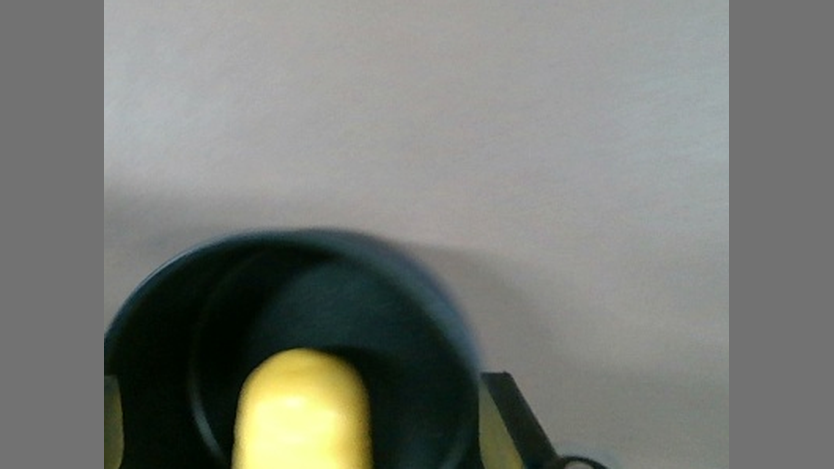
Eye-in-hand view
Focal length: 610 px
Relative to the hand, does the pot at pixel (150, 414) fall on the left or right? left
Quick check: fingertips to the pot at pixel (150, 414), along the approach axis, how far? 11.6 cm
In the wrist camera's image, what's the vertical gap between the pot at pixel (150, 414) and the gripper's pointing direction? down by 7.4 cm
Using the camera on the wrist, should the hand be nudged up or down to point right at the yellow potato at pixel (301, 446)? down
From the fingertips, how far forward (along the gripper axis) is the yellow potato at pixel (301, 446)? 9.2 cm
